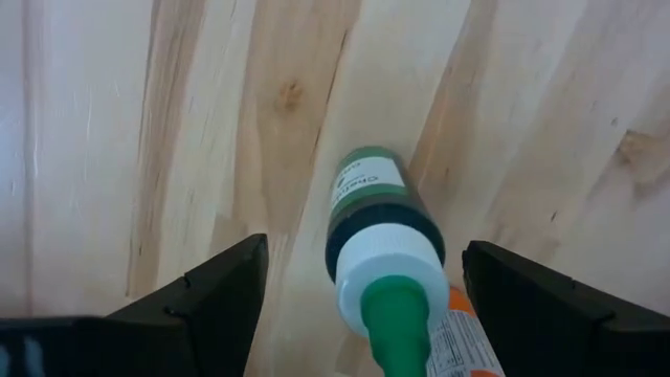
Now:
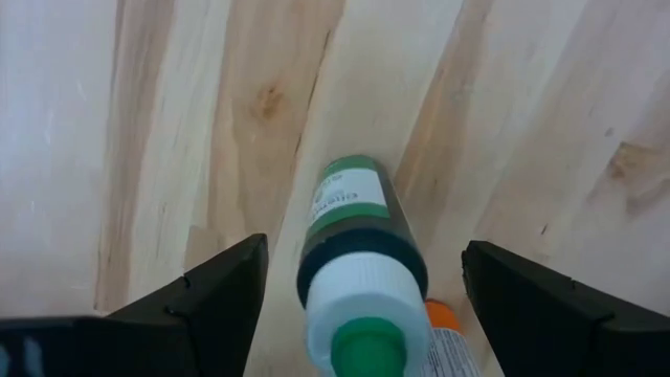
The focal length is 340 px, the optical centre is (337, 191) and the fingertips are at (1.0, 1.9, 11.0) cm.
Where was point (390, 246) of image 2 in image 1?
[408, 218]
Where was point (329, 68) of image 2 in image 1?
[346, 65]
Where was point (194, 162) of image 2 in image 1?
[220, 155]
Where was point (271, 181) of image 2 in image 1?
[293, 171]
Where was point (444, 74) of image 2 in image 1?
[453, 71]
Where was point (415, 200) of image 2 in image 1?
[428, 189]
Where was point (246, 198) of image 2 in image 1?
[269, 187]
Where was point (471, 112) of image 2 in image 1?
[481, 104]
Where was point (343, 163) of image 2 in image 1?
[362, 153]
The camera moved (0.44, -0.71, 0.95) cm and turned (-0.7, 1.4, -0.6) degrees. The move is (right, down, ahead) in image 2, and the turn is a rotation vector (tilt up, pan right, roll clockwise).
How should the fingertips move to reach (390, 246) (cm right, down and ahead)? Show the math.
In image 1: (408, 218)
Lens distortion: small
Corrected for the turn = (408, 218) rotated by (0.7, -1.4, 0.6) degrees = (399, 214)
Disparity in y = 214 - 246 = -32 px
Pixels from centre = 214 - 191 = 23 px
Depth = (focal length × move down - pixels from centre × move ahead) / disparity = (340 × (-0.71) - 23 × 0.95) / (-32) = (-241.4 - 21.85) / (-32) = -263.25 / (-32) = 8.2 cm
Right of the camera = (x - centre x) × depth / focal length = (390 - 337) × 8.2 / 340 = 1.3 cm
Down from the camera = (y - centre y) × depth / focal length = (246 - 191) × 8.2 / 340 = 1.3 cm
From the fingertips = (right, down, depth) - fingertips = (1.3, 1.3, 8.2) - (1.0, 1.9, 11.0) = (0.3, -0.6, -2.8) cm
Between the fingers? maybe
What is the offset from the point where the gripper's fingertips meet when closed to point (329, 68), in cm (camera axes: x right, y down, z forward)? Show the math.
In image 1: (346, 65)
Lens distortion: small
Corrected for the turn = (346, 65) rotated by (0.7, -1.4, 0.6) degrees = (339, 60)
Disparity in x = 339 - 329 = 10 px
Pixels from centre = 339 - 337 = 2 px
Depth = (focal length × move right - pixels from centre × move ahead) / disparity = (340 × 0.44 - 2 × 0.95) / 10 = (149.6 - 1.9) / 10 = 147.7 / 10 = 14.8 cm
Right of the camera = (x - centre x) × depth / focal length = (329 - 337) × 14.8 / 340 = -0.3 cm
Down from the camera = (y - centre y) × depth / focal length = (68 - 191) × 14.8 / 340 = -5.4 cm
From the fingertips = (right, down, depth) - fingertips = (-0.3, -5.4, 14.8) - (1.0, 1.9, 11.0) = (-1.3, -7.3, 3.8) cm
Between the fingers? no
